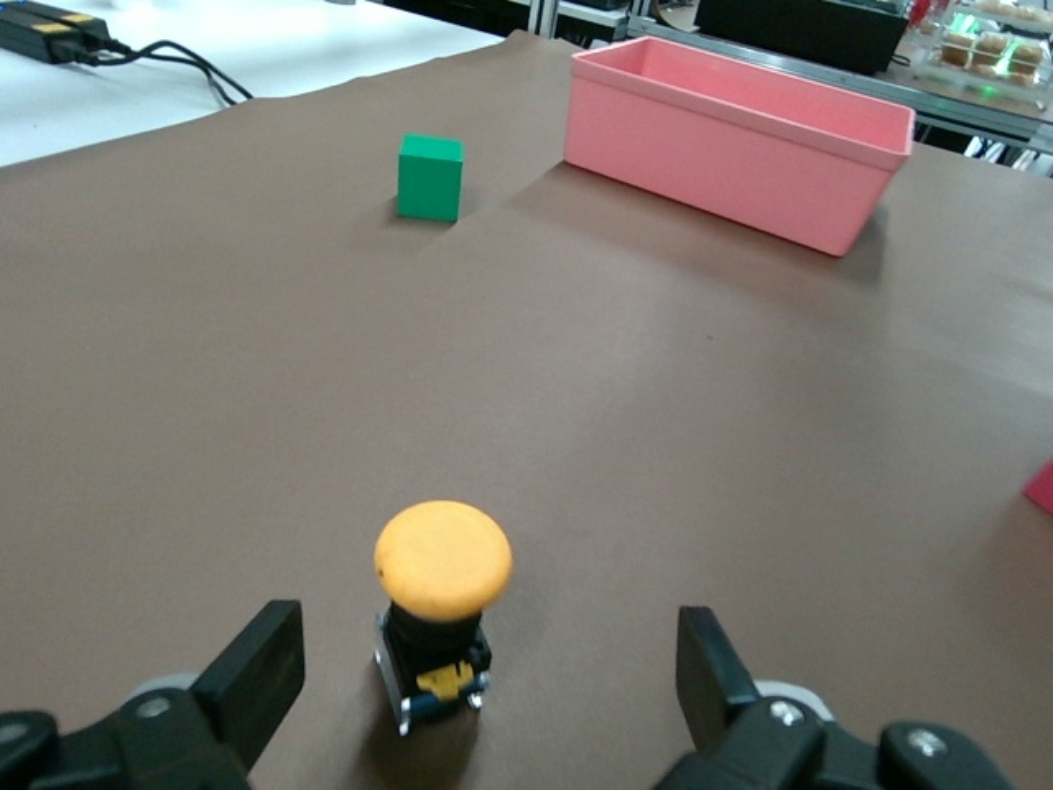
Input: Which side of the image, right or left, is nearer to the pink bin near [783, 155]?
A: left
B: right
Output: B
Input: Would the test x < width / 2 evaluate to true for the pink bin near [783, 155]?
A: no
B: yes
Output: A
